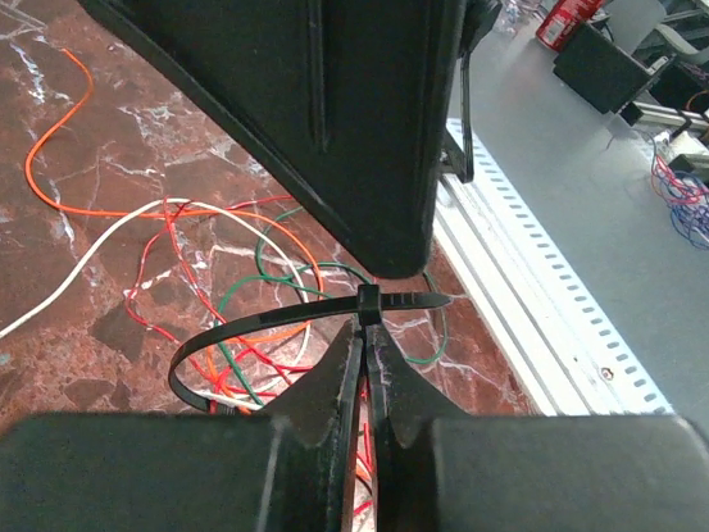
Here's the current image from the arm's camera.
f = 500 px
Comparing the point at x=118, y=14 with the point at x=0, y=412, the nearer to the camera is the point at x=118, y=14.
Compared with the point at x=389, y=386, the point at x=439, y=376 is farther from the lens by 20.3 centimetres.
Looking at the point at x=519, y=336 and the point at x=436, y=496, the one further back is the point at x=519, y=336.
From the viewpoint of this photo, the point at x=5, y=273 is 22.8 centimetres away.
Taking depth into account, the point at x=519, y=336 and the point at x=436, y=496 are 33.5 centimetres apart.
